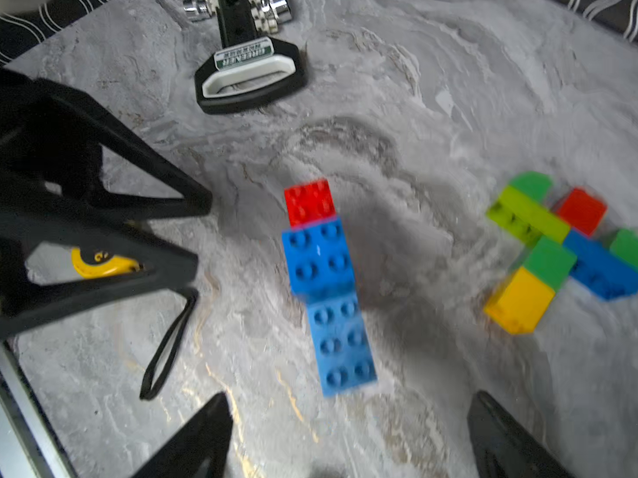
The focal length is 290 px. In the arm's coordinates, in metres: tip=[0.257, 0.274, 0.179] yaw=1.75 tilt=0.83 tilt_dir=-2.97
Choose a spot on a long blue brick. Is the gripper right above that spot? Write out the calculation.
Long blue brick: pixel (341, 346)
Where the gripper would land: (353, 394)
Gap right in the picture ≈ -0.007 m
Gap up in the picture ≈ 0.024 m
Picture right, in the arm's axes = (cos(yaw), sin(yaw)) = (cos(1.75), sin(1.75)) = (-0.178, 0.984)
Picture up, in the arm's axes = (-sin(yaw), cos(yaw)) = (-0.984, -0.178)
Move = gap right × picture right + gap up × picture up = -0.007 × (-0.178, 0.984) + 0.024 × (-0.984, -0.178) = (-0.022, -0.011) m
Goal = tip + move = (0.257, 0.274) + (-0.022, -0.011) = (0.235, 0.263) m
Distance to move = √((-0.022)² + (-0.011)²) = 0.025 m
Lined up (within 0.02 m)? 0.025 ≥ 0.02, so no
